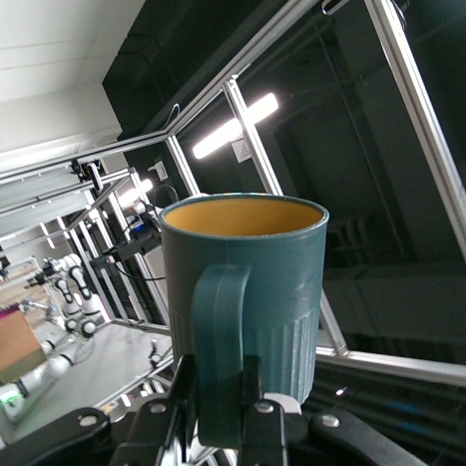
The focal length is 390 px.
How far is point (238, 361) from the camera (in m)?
0.131
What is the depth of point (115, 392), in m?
2.283
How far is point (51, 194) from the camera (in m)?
2.017
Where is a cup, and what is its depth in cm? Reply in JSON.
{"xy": [244, 251], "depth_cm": 13.9}
